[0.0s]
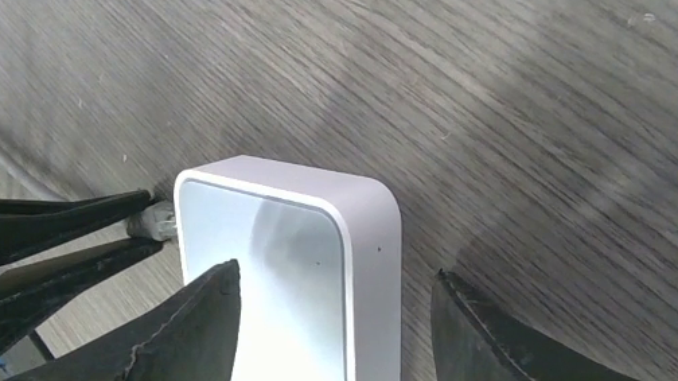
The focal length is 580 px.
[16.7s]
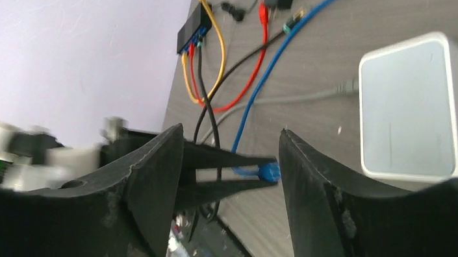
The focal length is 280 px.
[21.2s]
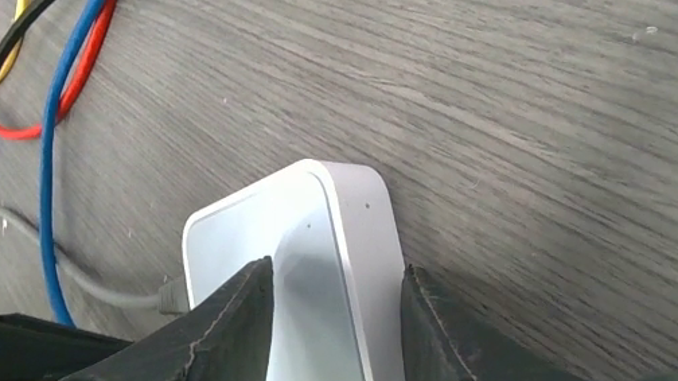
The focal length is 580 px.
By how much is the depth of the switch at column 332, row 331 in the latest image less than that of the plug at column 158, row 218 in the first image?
78 millimetres
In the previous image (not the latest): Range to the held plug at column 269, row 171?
217 millimetres
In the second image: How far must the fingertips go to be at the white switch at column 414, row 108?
145 millimetres
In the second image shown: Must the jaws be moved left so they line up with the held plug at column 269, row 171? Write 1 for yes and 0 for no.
0
